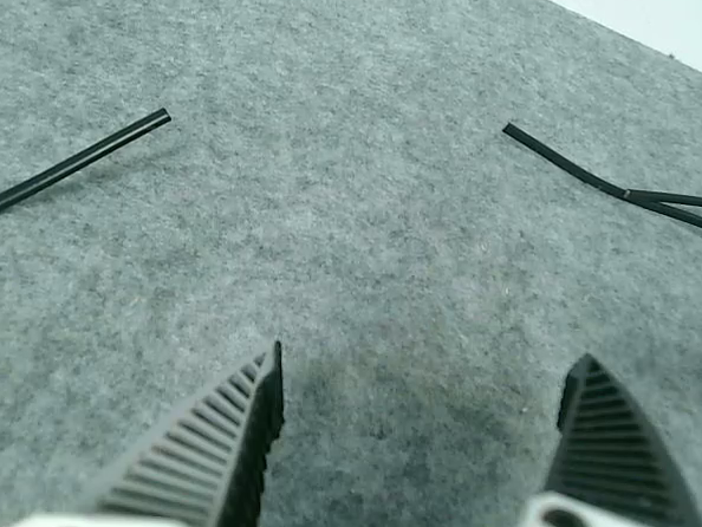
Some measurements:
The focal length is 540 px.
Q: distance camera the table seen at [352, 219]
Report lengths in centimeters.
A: approximately 18.2 cm
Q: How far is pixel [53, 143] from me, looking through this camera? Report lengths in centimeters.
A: approximately 16.0 cm
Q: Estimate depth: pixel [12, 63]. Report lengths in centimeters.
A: approximately 16.8 cm
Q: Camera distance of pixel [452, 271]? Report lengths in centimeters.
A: approximately 18.6 cm
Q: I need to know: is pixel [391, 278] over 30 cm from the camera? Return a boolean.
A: false
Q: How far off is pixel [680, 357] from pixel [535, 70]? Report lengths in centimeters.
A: approximately 14.0 cm
